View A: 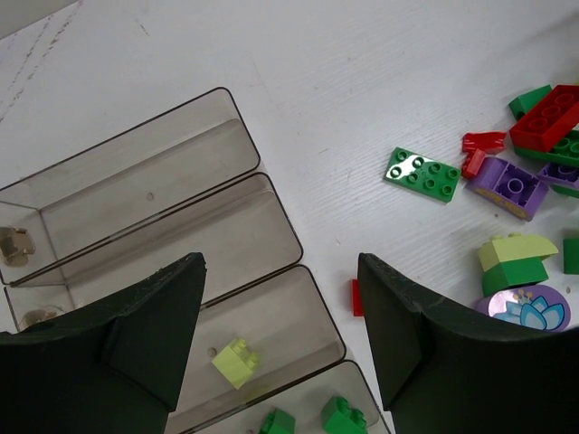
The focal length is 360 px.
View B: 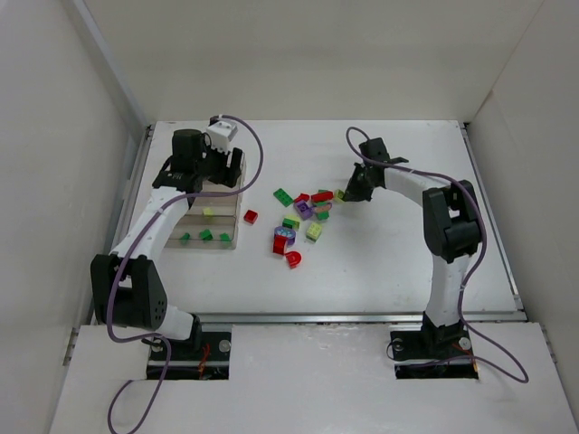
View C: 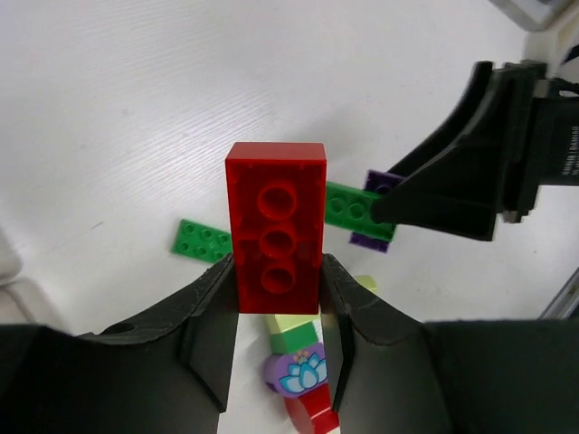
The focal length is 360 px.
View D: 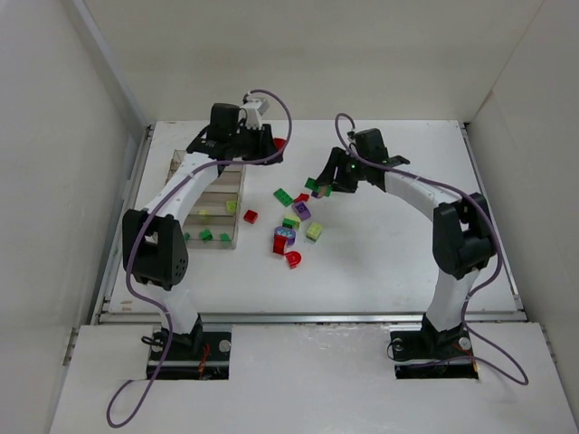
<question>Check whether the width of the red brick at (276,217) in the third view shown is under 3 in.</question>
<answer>Yes</answer>
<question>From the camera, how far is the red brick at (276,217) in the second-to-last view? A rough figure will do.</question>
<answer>Depth: 5 in.</answer>
